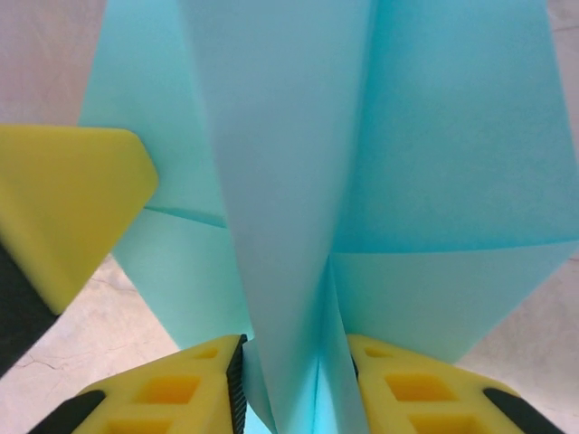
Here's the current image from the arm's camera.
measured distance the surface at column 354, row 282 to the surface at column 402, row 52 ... 5.6 cm
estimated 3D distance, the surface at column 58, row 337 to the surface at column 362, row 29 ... 16.0 cm
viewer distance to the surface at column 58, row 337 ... 14.7 cm
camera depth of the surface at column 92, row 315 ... 13.7 cm
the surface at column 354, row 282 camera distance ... 9.3 cm
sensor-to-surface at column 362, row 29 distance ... 7.7 cm
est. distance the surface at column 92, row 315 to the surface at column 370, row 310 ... 10.7 cm
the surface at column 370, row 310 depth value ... 9.3 cm
